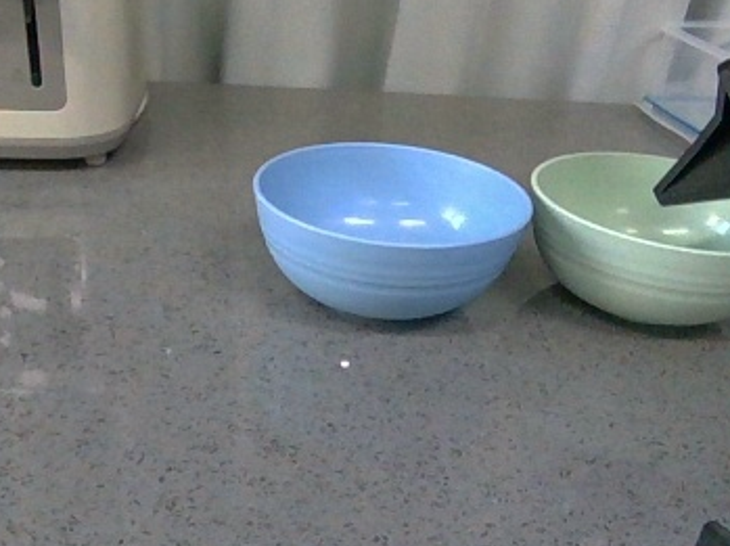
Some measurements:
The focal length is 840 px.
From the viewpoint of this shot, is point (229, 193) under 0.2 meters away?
No

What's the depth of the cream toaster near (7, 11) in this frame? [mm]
That's 501 millimeters.

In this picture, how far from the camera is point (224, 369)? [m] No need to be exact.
Looks like 0.36 meters.

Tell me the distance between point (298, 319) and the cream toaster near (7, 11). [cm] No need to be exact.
Approximately 27 centimeters.

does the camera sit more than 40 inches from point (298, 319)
No

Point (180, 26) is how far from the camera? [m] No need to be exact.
It's about 0.80 meters away.

